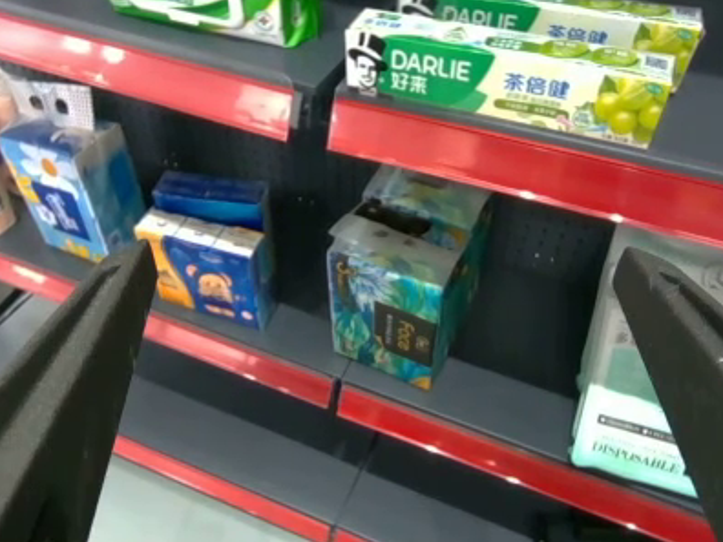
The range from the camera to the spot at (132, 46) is 472 millimetres.
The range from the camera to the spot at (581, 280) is 805 millimetres.
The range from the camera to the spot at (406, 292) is 586 millimetres.
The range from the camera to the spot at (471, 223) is 619 millimetres.
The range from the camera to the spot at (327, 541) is 891 millimetres.
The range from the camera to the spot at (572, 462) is 616 millimetres.
